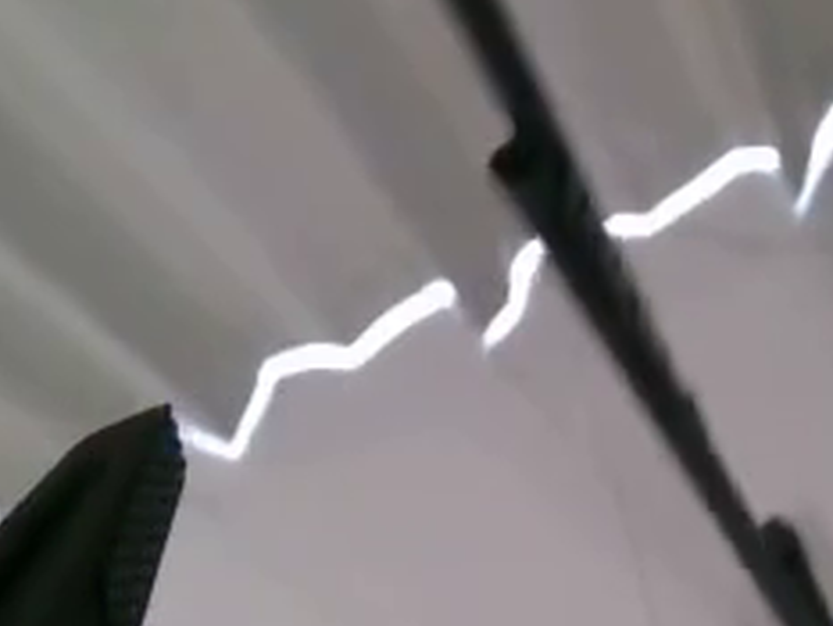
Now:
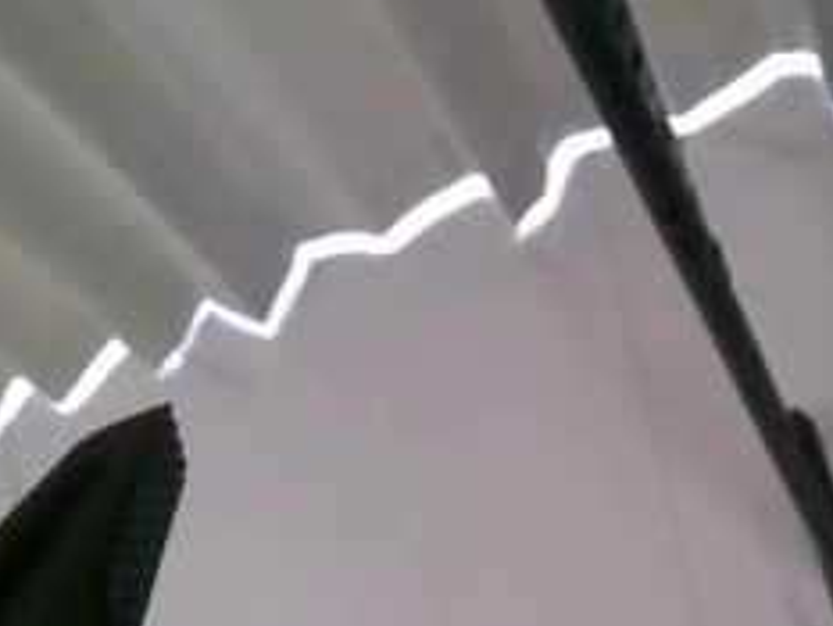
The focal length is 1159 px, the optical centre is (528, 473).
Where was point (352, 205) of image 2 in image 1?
[315, 320]
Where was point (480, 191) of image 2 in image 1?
[445, 299]
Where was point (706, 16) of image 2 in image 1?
[662, 122]
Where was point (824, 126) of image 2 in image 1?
[784, 222]
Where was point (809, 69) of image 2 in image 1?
[768, 165]
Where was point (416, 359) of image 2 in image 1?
[388, 474]
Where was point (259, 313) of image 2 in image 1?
[225, 433]
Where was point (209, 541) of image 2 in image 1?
out of view
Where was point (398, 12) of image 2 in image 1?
[353, 134]
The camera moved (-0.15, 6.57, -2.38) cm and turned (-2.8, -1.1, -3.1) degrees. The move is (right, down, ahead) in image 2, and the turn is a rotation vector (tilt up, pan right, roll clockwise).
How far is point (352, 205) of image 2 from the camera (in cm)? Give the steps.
Same point in image 1: (315, 320)
Lens distortion: small
Corrected for the turn = (315, 320) rotated by (2.8, 1.1, 3.1) degrees = (346, 252)
Shift in y = 252 - 205 = 47 px
Pixels from centre = 252 - 473 = -221 px
Depth = (focal length × move down - pixels from centre × move ahead) / shift = (1159 × 6.57 - (-221) × (-2.38)) / 47 = (7614.63 - 525.98) / 47 = 7088.65 / 47 = 150.8 cm
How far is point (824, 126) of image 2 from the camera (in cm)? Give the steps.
Same point in image 1: (784, 222)
Lens distortion: small
Corrected for the turn = (784, 222) rotated by (2.8, 1.1, 3.1) degrees = (826, 176)
Shift in y = 176 - 126 = 50 px
Pixels from centre = 176 - 473 = -297 px
Depth = (focal length × move down - pixels from centre × move ahead) / shift = (1159 × 6.57 - (-297) × (-2.38)) / 50 = (7614.63 - 706.86) / 50 = 6907.77 / 50 = 138.2 cm
